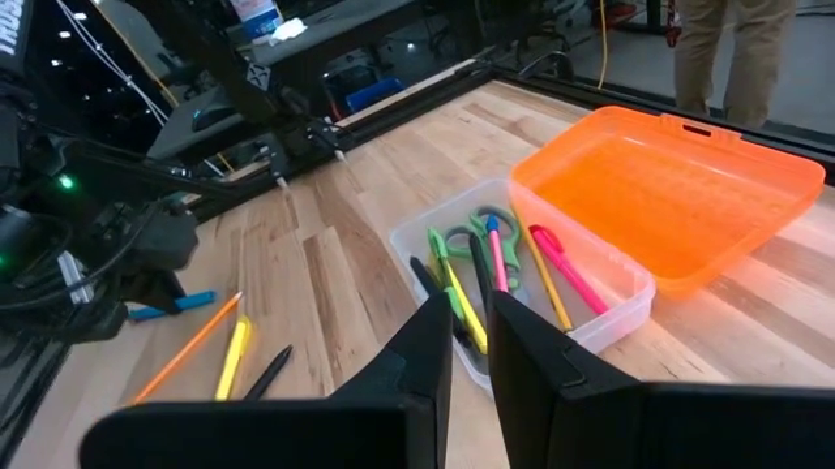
Query: Fill the blank with left or right so the sentence is correct for the camera view: 'The gripper is not to the ___ of the orange pencil @ 172,365.'
Result: left
Query: Which side of the orange pencil @ 172,365 do I put my fingers on to slide it farther from the gripper, left or right, in the camera view?
Result: right
